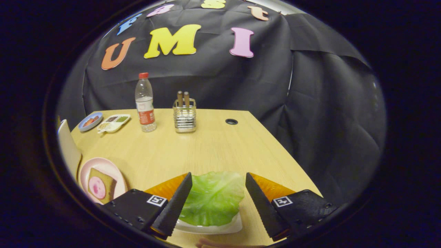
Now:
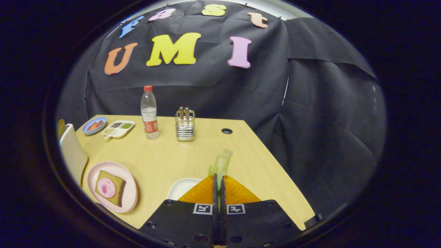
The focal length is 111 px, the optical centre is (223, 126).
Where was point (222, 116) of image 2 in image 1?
[225, 107]
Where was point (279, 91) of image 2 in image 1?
[283, 82]
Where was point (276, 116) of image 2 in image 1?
[281, 108]
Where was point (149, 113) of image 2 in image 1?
[144, 102]
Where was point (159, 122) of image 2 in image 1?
[156, 114]
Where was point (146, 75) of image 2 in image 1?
[144, 68]
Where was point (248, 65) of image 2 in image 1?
[251, 55]
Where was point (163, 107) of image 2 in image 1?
[162, 100]
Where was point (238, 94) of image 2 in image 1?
[242, 84]
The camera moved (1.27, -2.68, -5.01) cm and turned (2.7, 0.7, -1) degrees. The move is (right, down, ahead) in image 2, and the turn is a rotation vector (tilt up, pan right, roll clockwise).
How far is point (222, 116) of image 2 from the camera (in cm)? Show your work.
In image 1: (225, 107)
Lens distortion: small
Without the rotation = (225, 107) rotated by (-2.7, -0.7, 1) degrees = (224, 112)
Parallax in y = 112 - 116 = -4 px, too small to triangulate
Depth by eye ≈ 84.5 cm
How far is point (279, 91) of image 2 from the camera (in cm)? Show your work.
In image 1: (283, 82)
Lens distortion: too large to triangulate
Depth by eye ≈ 77.0 cm
